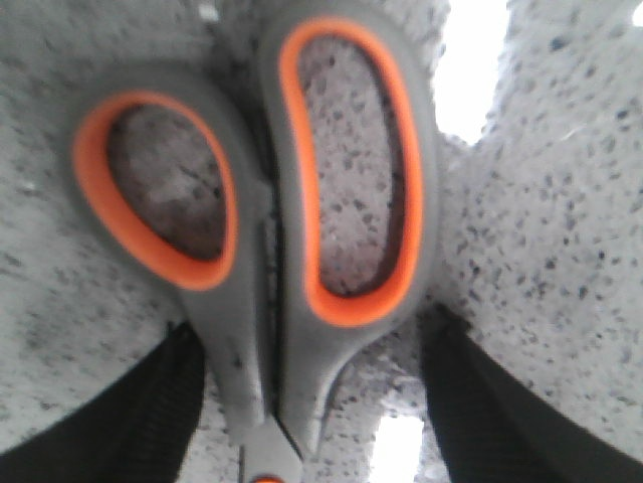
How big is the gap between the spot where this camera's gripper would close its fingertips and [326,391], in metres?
0.008

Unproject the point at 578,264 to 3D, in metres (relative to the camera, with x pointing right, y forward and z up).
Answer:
(0.060, 0.117, -0.010)

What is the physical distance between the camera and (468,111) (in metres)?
0.107

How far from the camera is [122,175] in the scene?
0.114m

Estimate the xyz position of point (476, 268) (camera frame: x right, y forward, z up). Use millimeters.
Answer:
(37, 119, -11)

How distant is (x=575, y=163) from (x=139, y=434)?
10.0 cm

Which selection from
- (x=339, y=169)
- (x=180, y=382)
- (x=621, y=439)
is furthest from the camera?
(x=621, y=439)

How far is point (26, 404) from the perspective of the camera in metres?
0.136

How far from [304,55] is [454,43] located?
3.1 cm

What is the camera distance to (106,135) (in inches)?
4.26

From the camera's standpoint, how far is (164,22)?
0.342 ft

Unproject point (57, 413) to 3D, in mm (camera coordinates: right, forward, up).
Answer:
(-72, 136, -52)

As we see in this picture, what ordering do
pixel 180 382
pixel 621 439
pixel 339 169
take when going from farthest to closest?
pixel 621 439
pixel 339 169
pixel 180 382

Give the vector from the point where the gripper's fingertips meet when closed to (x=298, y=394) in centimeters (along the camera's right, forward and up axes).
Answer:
(-0.5, 0.2, -0.8)

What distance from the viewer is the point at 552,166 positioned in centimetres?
11.0

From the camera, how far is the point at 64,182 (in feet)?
0.355

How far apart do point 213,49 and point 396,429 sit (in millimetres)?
106

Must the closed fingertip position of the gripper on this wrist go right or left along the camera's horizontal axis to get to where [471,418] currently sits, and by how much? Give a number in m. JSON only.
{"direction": "right", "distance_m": 0.028}

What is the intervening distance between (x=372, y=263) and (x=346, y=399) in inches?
1.58

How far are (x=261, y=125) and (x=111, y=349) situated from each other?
0.072 meters

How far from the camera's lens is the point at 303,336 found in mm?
113

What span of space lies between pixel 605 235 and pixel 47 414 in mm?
150

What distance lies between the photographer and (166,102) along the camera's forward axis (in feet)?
0.327

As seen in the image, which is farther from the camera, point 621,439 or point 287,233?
point 621,439

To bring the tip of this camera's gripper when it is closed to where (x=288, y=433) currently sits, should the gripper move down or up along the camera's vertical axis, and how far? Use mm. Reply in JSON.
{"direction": "down", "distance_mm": 20}

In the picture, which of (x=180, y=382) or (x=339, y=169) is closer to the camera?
(x=180, y=382)

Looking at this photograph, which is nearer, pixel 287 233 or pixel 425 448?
pixel 287 233
